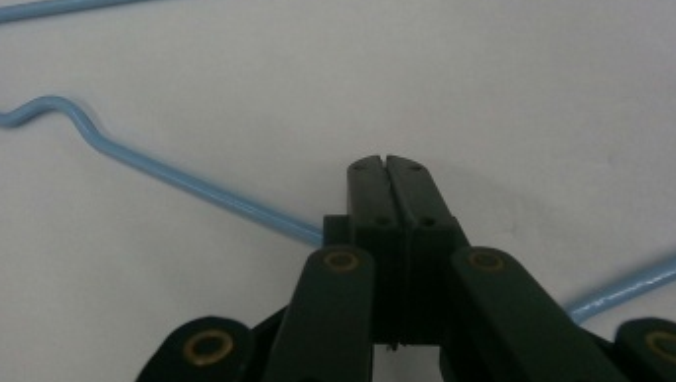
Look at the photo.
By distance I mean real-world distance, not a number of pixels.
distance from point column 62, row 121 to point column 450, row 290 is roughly 5.3 inches
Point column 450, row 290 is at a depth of 2.7 inches.
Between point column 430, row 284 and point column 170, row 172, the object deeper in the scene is point column 170, row 172.
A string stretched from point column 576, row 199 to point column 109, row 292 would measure 5.1 inches.
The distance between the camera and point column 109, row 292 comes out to 5.0 inches.
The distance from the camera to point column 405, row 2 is 4.7 inches.
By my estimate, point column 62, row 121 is 5.5 inches from the camera.
